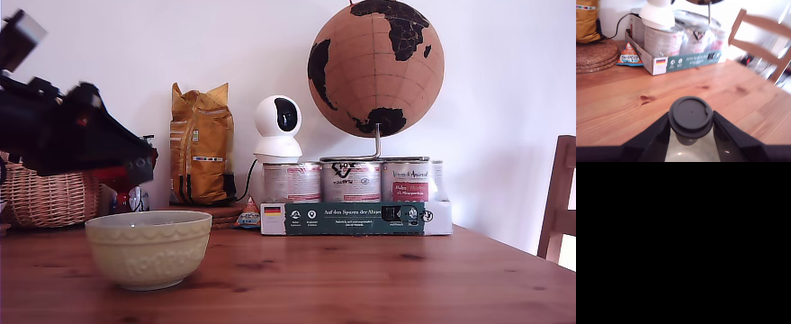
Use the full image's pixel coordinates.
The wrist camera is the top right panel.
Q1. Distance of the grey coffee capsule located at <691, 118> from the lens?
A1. Roughly 11.0 cm

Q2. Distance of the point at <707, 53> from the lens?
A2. Roughly 48.8 cm

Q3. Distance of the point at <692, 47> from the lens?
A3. Roughly 43.4 cm

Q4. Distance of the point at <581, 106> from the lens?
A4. Roughly 27.5 cm

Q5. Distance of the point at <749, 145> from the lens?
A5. Roughly 7.7 cm

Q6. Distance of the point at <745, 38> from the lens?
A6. Roughly 108.0 cm

